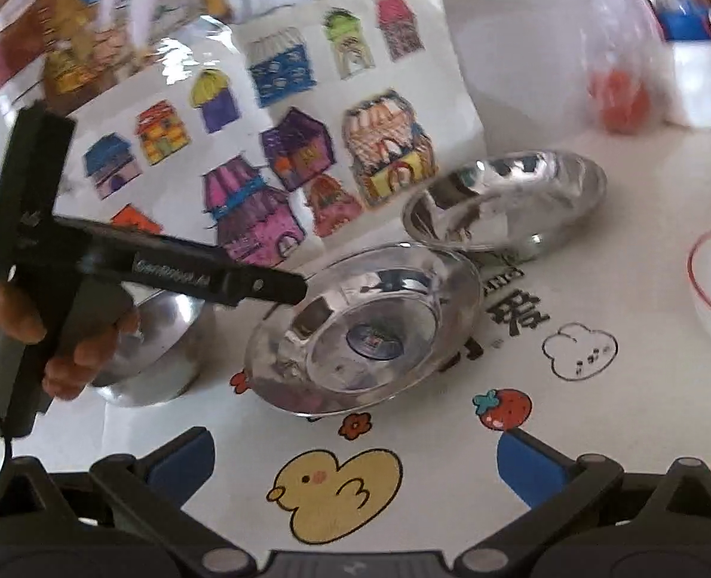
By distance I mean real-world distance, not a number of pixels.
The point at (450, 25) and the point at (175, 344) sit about 369 millimeters from each other.
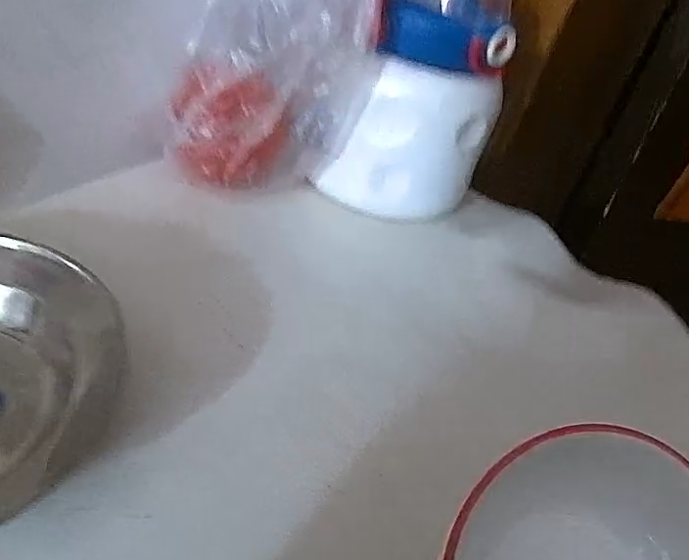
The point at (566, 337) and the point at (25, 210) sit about 305 millimeters from each other.
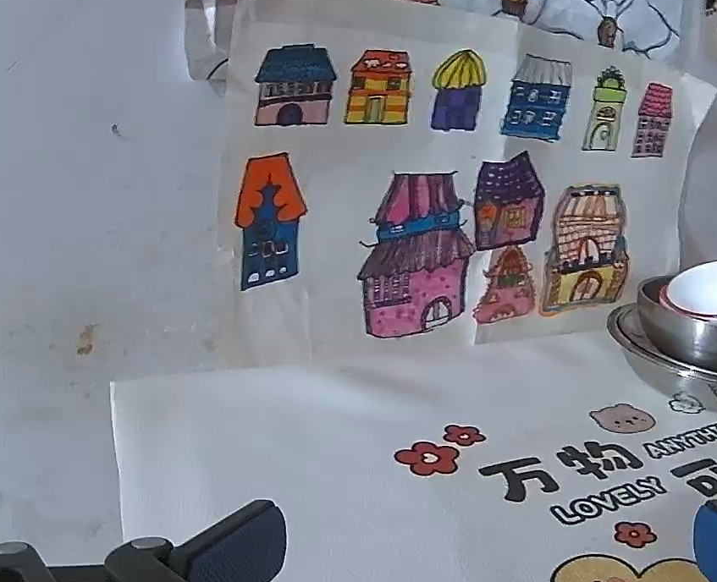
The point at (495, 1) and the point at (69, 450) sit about 393 millimeters from each other.
